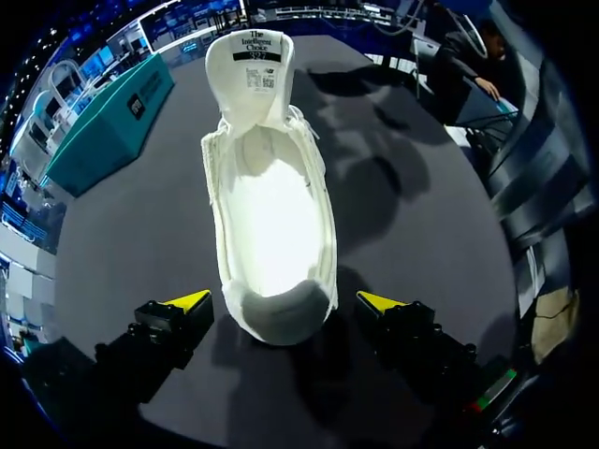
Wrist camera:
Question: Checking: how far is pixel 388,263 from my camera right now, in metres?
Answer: 0.188 m

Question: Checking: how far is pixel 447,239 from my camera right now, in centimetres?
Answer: 19.0 cm

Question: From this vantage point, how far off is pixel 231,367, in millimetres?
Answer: 157 mm

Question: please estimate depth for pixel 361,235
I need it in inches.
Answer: 8.0 in

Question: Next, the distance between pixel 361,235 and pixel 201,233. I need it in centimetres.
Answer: 18.2 cm

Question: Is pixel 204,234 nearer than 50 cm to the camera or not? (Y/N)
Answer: Y

